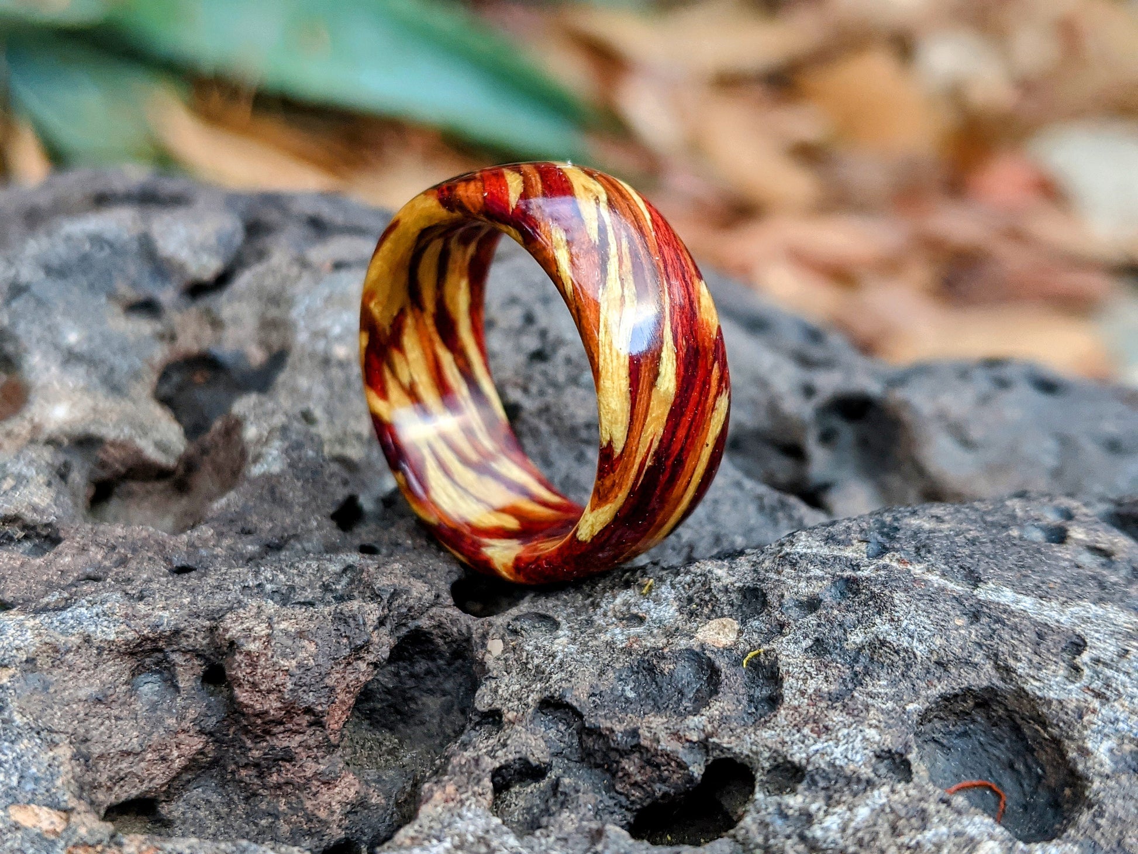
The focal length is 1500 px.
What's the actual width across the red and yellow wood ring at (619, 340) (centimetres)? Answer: Approximately 2.3 cm.
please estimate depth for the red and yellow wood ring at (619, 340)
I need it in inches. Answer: Somewhere near 3.1 in.
